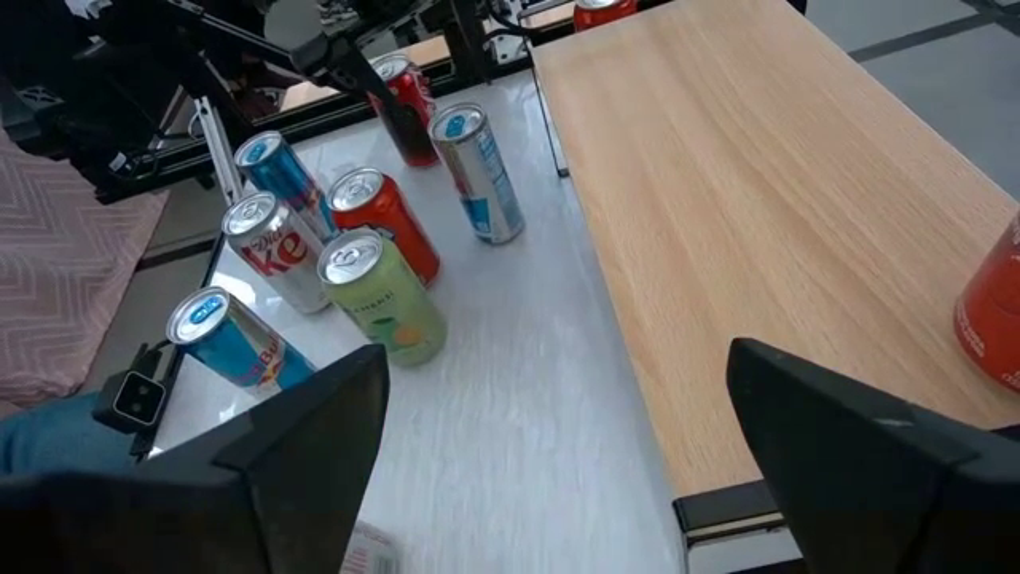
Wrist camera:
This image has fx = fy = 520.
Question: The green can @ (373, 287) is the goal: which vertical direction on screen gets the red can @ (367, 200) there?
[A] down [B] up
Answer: [A] down

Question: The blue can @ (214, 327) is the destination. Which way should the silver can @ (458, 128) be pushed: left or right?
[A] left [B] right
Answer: [A] left

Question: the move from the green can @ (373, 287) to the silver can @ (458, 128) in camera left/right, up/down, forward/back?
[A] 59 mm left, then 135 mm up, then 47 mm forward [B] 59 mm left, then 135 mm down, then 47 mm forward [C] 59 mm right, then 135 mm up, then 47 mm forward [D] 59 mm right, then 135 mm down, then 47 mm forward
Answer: [C] 59 mm right, then 135 mm up, then 47 mm forward

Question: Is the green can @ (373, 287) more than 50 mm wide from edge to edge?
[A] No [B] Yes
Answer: [B] Yes

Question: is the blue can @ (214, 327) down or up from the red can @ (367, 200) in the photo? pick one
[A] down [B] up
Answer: [A] down

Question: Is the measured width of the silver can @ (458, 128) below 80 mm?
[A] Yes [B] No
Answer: [A] Yes

